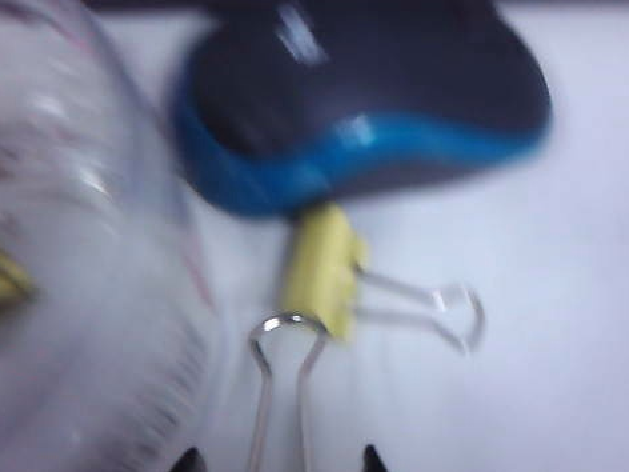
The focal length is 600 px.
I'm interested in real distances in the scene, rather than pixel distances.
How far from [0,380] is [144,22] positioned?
0.106m

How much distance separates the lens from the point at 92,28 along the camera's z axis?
176 mm

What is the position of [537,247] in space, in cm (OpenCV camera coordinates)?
(5.8, 0.3, 15.6)

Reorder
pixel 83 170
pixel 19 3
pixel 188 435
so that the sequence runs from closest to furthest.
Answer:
pixel 19 3 < pixel 188 435 < pixel 83 170

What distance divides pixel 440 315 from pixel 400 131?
0.047 m

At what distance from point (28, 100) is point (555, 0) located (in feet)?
0.490

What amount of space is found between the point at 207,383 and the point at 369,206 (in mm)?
60

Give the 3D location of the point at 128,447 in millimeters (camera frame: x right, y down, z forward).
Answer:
(-39, 44, 131)

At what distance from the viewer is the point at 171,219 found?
155 millimetres

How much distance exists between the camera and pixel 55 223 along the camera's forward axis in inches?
6.07

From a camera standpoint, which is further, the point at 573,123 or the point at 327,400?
the point at 573,123

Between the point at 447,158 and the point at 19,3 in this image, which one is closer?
the point at 19,3

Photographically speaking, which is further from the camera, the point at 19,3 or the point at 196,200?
the point at 196,200

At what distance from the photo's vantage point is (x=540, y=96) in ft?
0.505

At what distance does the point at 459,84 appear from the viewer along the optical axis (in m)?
0.138

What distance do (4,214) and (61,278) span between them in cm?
2.3

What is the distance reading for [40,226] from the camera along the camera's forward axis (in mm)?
153

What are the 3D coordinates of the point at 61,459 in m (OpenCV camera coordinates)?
(-0.052, 0.046, 0.130)

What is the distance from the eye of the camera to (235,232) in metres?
0.155

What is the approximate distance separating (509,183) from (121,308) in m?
0.105

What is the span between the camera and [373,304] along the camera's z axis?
0.487 ft

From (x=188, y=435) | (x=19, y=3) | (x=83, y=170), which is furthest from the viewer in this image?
(x=83, y=170)

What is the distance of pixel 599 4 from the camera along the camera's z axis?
0.609ft
